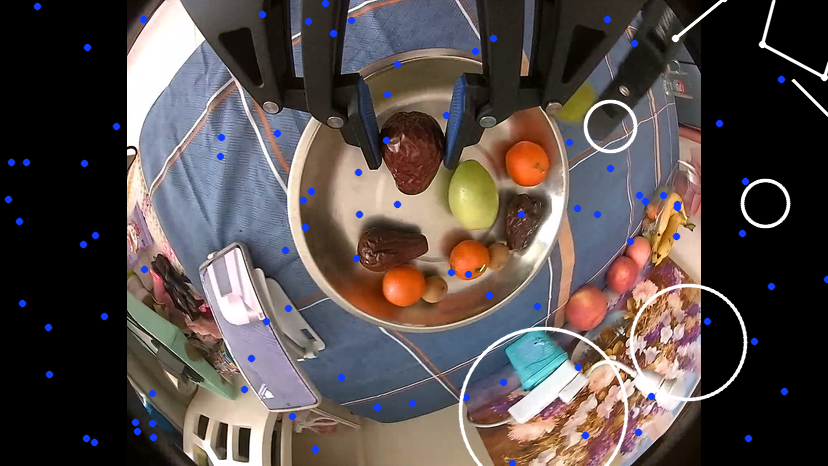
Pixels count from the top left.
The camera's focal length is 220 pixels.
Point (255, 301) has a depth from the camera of 0.138 m.
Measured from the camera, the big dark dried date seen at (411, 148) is 0.101 m away.
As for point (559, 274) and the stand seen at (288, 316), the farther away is point (559, 274).
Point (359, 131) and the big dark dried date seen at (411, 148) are 0.027 m apart.
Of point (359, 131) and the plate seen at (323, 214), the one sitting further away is the plate seen at (323, 214).
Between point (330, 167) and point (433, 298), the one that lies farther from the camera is point (433, 298).
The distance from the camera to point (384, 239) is 0.158 m.
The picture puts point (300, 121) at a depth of 0.135 m.
